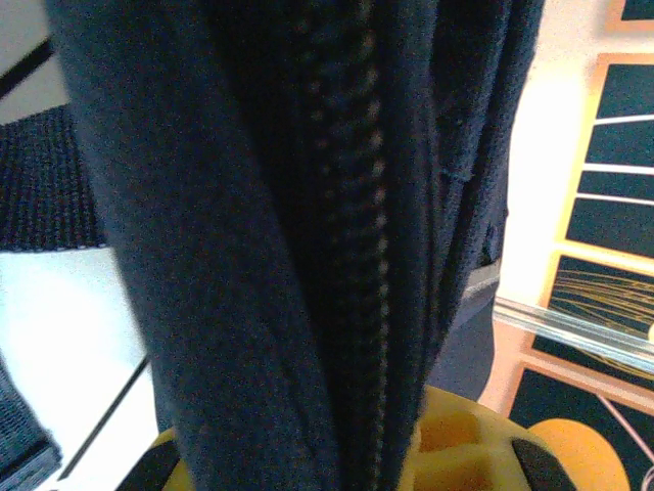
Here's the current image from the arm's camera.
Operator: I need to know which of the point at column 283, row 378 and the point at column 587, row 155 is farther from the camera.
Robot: the point at column 587, row 155
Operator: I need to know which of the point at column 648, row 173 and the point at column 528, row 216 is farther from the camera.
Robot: the point at column 528, row 216
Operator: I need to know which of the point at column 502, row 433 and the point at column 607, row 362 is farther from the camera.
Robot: the point at column 607, row 362
